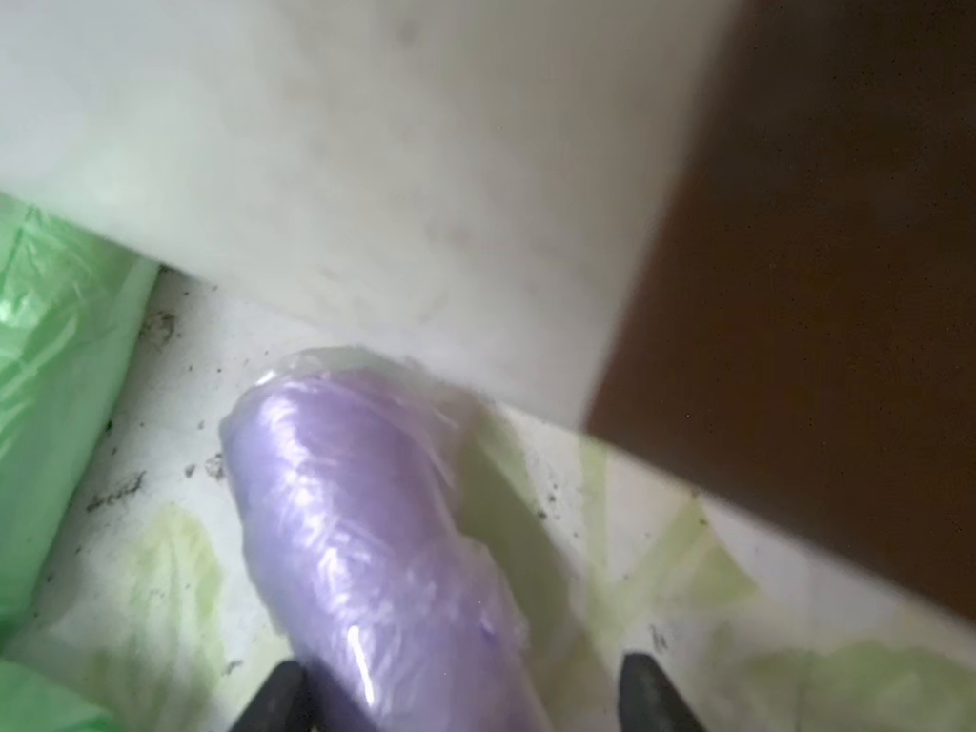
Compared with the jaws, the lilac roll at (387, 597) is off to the left.
